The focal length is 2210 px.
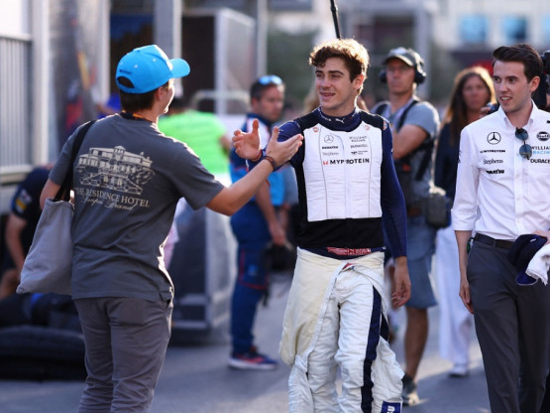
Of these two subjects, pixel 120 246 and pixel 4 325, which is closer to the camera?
pixel 120 246

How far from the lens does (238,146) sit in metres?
9.54

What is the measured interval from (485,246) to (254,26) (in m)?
25.6

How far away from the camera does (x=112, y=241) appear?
905 centimetres

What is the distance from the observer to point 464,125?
15.1 metres

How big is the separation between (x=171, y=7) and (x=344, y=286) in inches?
444

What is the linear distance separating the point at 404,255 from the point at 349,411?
1.05 m

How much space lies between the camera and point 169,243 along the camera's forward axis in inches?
652

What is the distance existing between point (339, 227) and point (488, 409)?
12.4 feet

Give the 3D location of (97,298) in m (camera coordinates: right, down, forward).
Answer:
(-0.73, 0.38, 9.07)

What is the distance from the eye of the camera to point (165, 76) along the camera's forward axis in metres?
9.29

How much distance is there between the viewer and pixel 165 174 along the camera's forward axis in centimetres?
903

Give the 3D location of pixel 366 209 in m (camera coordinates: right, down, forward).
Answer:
(0.43, 0.02, 10.44)

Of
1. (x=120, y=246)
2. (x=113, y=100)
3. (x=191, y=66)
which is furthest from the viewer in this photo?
(x=191, y=66)

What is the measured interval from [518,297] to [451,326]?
586 cm

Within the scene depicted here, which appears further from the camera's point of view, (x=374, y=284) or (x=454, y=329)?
(x=454, y=329)

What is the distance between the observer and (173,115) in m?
18.0

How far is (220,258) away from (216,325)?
601mm

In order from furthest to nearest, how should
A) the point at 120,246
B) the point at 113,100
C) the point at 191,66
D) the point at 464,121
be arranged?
the point at 191,66
the point at 113,100
the point at 464,121
the point at 120,246

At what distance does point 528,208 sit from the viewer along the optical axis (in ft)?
33.3

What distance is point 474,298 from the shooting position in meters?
10.3

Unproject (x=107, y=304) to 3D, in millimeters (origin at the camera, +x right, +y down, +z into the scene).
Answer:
(-687, 401, 9075)

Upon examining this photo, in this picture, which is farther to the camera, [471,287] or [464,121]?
[464,121]
